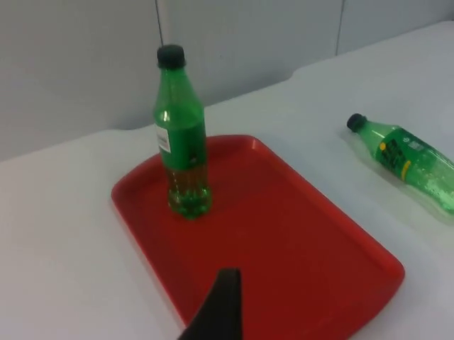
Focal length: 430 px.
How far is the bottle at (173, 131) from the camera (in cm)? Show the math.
Physical span ≈ 5.6 cm
Edge pixels: (157, 133), (204, 129)
Span in the image = sqrt((204 - 157)^2 + (133 - 129)^2) = 47 px
Distance = focal length * physical span / span in the image = 430 * 5.6 / 47 = 51.2 cm
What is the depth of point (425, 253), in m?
0.56
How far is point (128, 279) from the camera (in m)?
0.54
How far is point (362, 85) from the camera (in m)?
0.89
